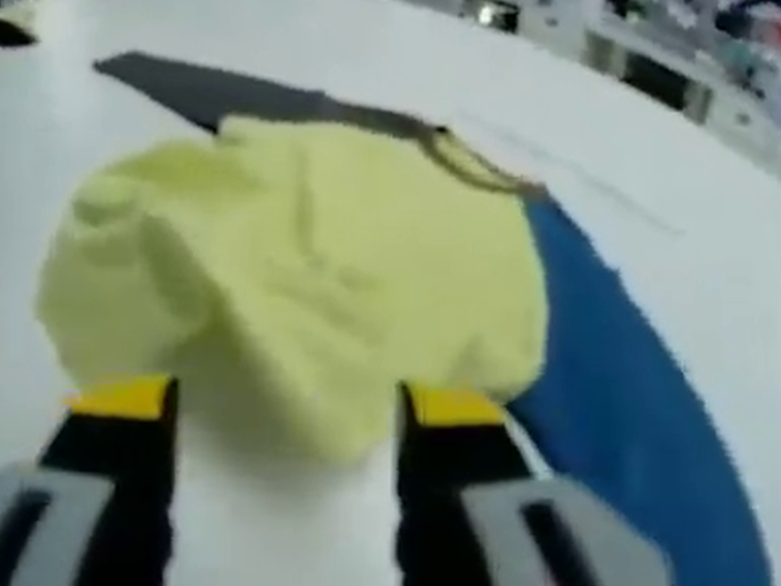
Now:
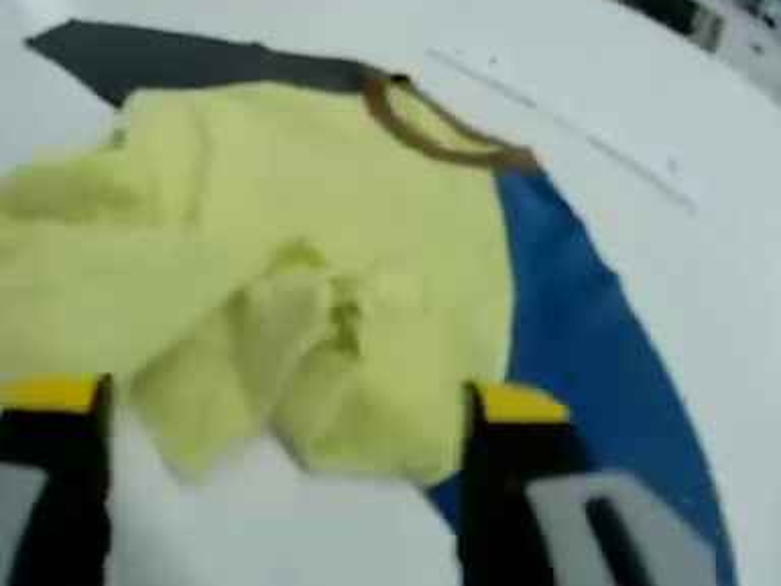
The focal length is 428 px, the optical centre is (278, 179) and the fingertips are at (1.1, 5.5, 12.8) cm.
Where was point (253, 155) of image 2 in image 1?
[341, 174]
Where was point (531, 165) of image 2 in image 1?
[548, 197]
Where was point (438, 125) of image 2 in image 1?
[475, 164]
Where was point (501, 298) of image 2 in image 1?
[536, 300]
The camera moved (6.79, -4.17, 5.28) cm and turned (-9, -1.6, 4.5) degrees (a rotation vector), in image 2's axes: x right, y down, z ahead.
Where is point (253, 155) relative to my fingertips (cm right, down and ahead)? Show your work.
In image 1: (341, 174)
Lens distortion: small
Without the rotation = (341, 174) rotated by (9, 1.6, -4.5) degrees = (351, 100)
Parallax in x = 351 - 253 = 98 px
Pixels from centre = 351 - 278 = 73 px
Depth = (focal length * move right - pixels from centre * move ahead) / parallax = (428 * 6.79 - 73 * 5.28) / 98 = (2906.12 - 385.44) / 98 = 2520.68 / 98 = 25.7 cm
Right of the camera = (x - centre x) * depth / focal length = (253 - 278) * 25.7 / 428 = -1.5 cm
Down from the camera = (y - centre y) * depth / focal length = (155 - 179) * 25.7 / 428 = -1.4 cm
Offset = (right, down, depth) - fingertips = (-1.5, -1.4, 25.7) - (1.1, 5.5, 12.8) = (-2.6, -6.9, 12.9) cm
Between the fingers? no
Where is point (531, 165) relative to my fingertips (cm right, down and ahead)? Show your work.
In image 1: (548, 197)
Lens distortion: noticeable, but triangulation still works here
Without the rotation = (548, 197) rotated by (9, 1.6, -4.5) degrees = (566, 107)
Parallax in y = 107 - 165 = -58 px
Pixels from centre = 107 - 179 = -72 px
Depth = (focal length * move down - pixels from centre * move ahead) / parallax = (428 * (-4.17) - (-72) * 5.28) / (-58) = (-1784.76 - (-380.16)) / (-58) = -1404.6 / (-58) = 24.2 cm
Right of the camera ~ 16.4 cm
Down from the camera ~ -0.9 cm
Offset = (right, down, depth) - fingertips = (16.4, -0.9, 24.2) - (1.1, 5.5, 12.8) = (15.3, -6.4, 11.4) cm
Between the fingers? no
